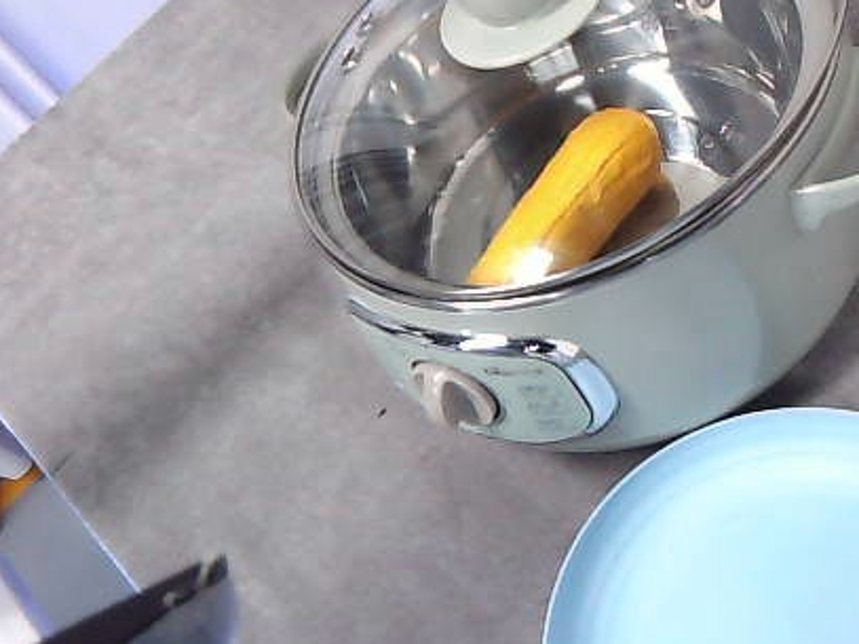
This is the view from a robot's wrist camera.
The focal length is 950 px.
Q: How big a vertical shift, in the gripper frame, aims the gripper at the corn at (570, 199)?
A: 2 millimetres up
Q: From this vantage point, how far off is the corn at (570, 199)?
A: 423 millimetres
